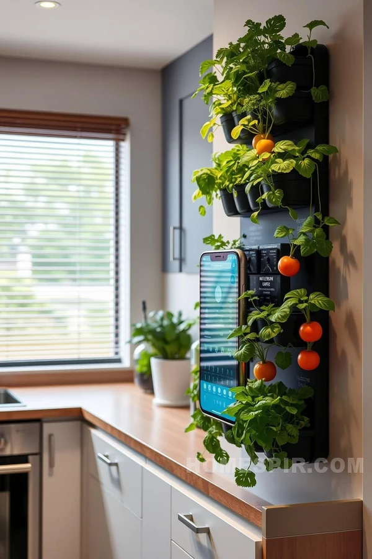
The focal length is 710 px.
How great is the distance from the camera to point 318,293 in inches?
59.2

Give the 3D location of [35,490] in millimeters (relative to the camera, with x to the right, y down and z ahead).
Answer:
(-612, 859, 2877)

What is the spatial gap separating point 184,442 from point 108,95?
203 centimetres

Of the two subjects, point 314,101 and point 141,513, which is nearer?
point 314,101

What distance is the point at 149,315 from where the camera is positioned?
346 centimetres

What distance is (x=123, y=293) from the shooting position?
371 cm

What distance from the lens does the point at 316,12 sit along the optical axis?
162 cm

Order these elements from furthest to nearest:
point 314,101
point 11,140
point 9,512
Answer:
point 11,140, point 9,512, point 314,101

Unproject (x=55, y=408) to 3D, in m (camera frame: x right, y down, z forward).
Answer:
(-0.52, 0.52, 2.83)

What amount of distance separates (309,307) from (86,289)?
7.44 ft

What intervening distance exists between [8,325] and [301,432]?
2.23m

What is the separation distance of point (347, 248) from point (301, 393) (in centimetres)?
33

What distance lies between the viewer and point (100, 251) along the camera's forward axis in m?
3.65

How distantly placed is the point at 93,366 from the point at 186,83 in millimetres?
1475

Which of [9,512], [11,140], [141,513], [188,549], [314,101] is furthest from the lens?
[11,140]

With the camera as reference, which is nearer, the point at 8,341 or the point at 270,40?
the point at 270,40

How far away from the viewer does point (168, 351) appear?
3.08m

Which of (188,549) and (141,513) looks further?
(141,513)

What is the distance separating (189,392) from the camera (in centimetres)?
207

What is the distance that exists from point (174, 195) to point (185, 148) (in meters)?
0.26

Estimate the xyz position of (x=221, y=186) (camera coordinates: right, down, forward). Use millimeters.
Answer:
(91, -236, 1803)

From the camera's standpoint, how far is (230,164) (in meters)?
1.74

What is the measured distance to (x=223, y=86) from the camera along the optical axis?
174cm
